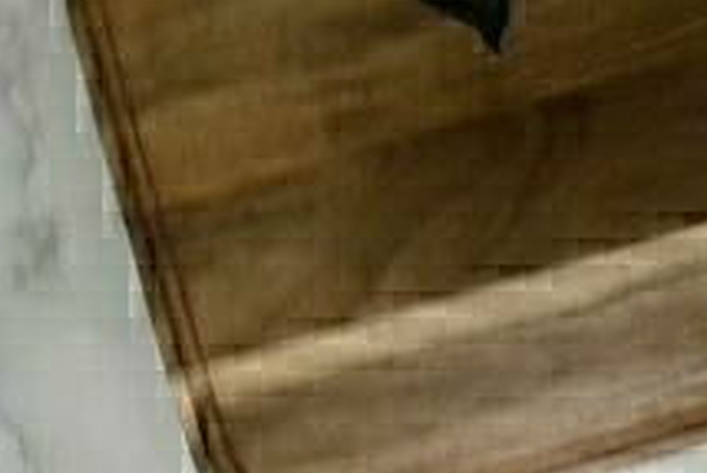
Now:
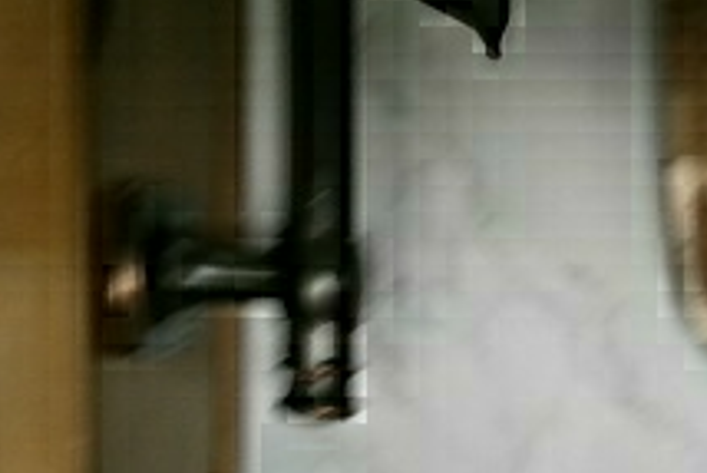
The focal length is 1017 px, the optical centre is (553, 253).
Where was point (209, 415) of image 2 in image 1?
out of view
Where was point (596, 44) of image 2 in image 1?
[96, 293]
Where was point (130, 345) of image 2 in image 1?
out of view
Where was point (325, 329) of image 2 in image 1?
out of view
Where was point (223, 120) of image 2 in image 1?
out of view
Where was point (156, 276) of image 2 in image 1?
out of view
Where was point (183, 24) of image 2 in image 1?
out of view
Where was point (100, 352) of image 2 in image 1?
out of view
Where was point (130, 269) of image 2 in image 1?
out of view
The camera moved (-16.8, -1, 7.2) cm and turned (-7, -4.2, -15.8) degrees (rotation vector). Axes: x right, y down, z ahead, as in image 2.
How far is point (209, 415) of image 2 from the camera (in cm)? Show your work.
Same point in image 1: out of view, so can't triangulate
Estimated depth ≈ 34.3 cm
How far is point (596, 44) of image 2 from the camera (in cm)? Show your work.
Same point in image 1: (96, 293)
Lens distortion: small
Corrected for the turn = (96, 293) rotated by (7, 4.2, 15.8) degrees = (201, 57)
Shift in x = 201 − 596 = -395 px
Pixels from centre = 201 − 553 = -352 px
Depth = (focal length × move right − pixels from centre × move ahead) / shift = (1017 × (-16.8) − (-352) × 7.2) / (-395) = (-17085.6 − (-2534.4)) / (-395) = -14551.2 / (-395) = 36.8 cm
